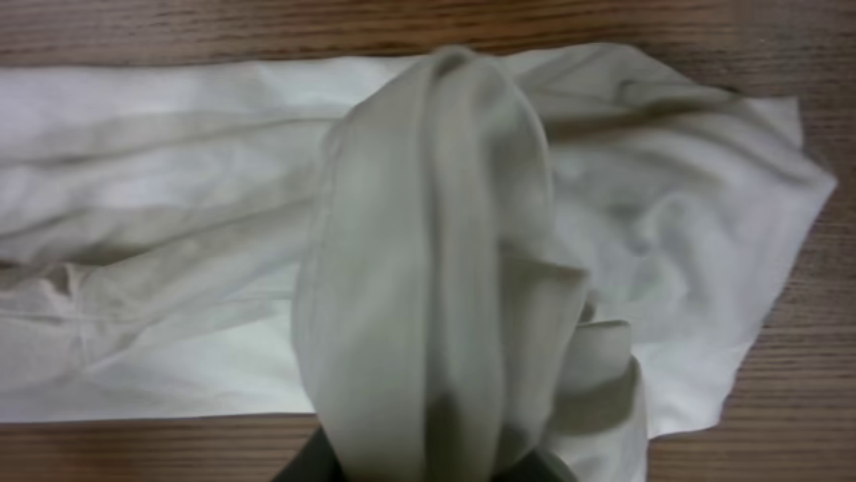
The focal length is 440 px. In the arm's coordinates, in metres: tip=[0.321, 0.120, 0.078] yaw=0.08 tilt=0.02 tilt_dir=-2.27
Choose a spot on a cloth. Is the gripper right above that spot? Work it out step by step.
Cloth: at (639, 188)
Spot straight below the gripper: (428, 232)
Gap right in the image ≈ 0.079 m
Gap up in the image ≈ 0.021 m
Image right, in the arm's axes = (cos(yaw), sin(yaw)) = (cos(0.08), sin(0.08)) = (0.997, 0.080)
Image up, in the arm's axes = (-sin(yaw), cos(yaw)) = (-0.080, 0.997)
Move = gap right × image right + gap up × image up = 0.079 × (0.997, 0.080) + 0.021 × (-0.080, 0.997) = (0.077, 0.027) m
Goal = tip + move = (0.321, 0.120) + (0.077, 0.027) = (0.398, 0.147) m
Distance to move = √(0.077² + 0.027²) = 0.082 m
Lined up (within 0.02 m)? 0.082 ≥ 0.02, so no
